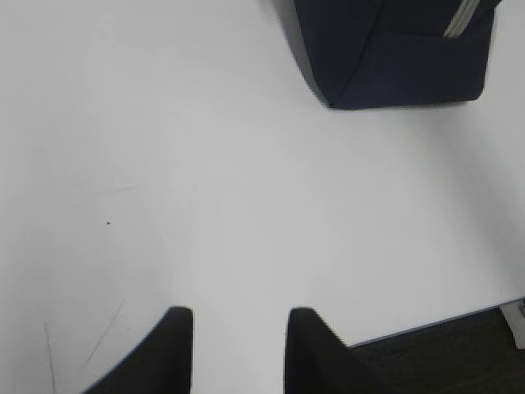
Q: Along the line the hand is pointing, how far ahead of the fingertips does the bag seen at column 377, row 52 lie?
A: Roughly 29.7 cm ahead of the tips.
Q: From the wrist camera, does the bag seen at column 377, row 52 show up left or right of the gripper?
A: Right, no doubt.
